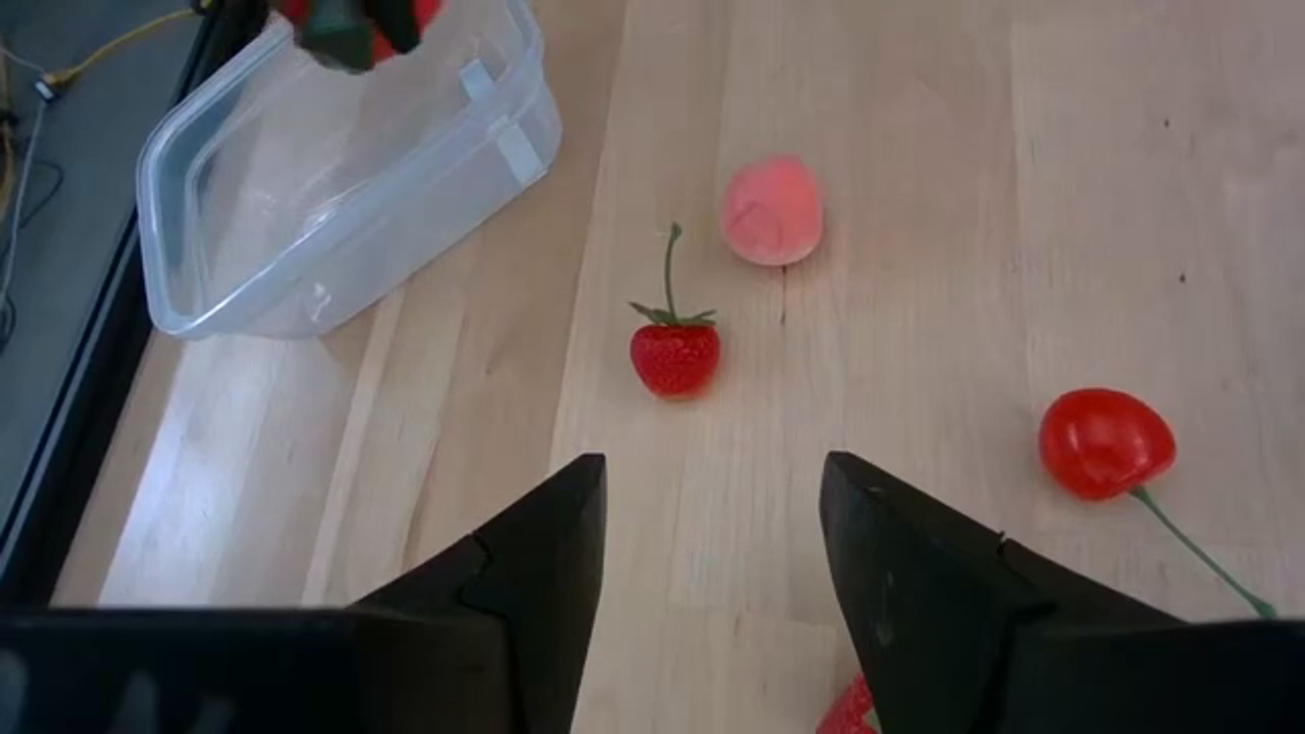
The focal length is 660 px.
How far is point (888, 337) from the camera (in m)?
0.19
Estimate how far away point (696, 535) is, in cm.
19.0
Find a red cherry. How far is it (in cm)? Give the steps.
Position in the image: (1108, 443)
Opposite edges: (1081, 388), (1127, 493)
Apparent size = √((1127 − 1081)² + (493 − 388)²) = 115 px
True size ≈ 2.5 cm
Depth = focal length × true size / apparent size = 660 × 2.5 / 115 = 14.3 cm
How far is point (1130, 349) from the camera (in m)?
0.17
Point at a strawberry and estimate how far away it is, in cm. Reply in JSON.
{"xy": [675, 357], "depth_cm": 19.5}
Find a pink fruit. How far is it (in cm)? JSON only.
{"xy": [773, 208], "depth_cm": 19.1}
